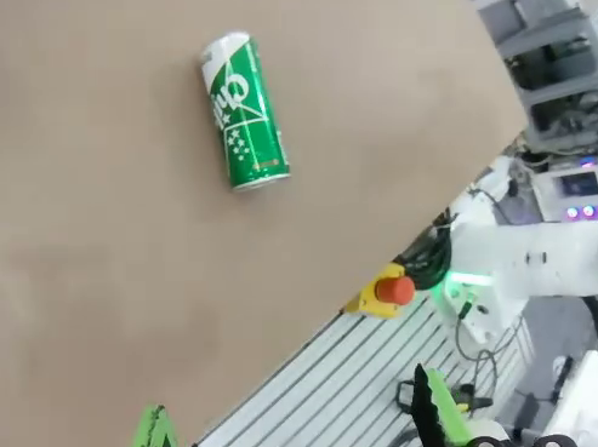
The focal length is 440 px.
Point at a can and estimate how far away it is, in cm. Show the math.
Position in the image: (244, 112)
Edges: (213, 117), (270, 102)
Apparent size = √((270 - 213)² + (117 - 102)²) = 59 px
True size ≈ 4.9 cm
Distance from the camera = focal length × true size / apparent size = 440 × 4.9 / 59 = 36.5 cm
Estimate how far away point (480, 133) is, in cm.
56.1
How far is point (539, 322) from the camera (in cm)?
229.7
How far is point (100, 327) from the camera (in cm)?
33.9
